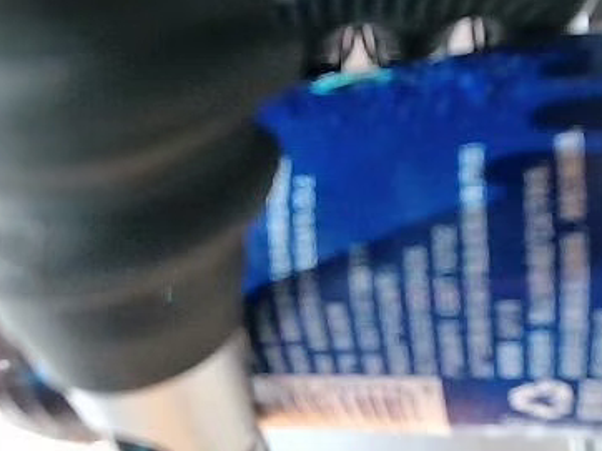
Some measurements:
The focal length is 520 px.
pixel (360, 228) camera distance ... 77 mm
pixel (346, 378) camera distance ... 83 mm
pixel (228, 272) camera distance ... 66 mm
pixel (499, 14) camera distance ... 84 mm
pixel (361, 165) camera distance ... 78 mm
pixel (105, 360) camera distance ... 66 mm
